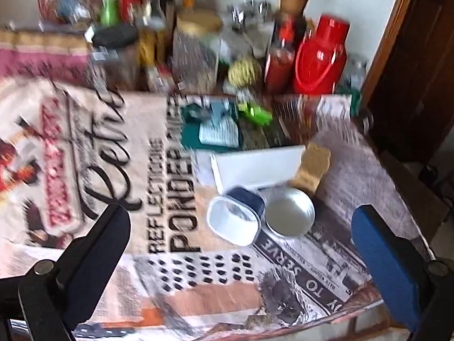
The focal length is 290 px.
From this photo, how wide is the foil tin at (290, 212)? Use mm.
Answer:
73 millimeters
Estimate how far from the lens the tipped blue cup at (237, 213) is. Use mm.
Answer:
338 millimeters
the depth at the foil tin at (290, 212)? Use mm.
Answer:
384 millimeters
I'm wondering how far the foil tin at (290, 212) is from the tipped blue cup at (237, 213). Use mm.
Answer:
89 millimeters
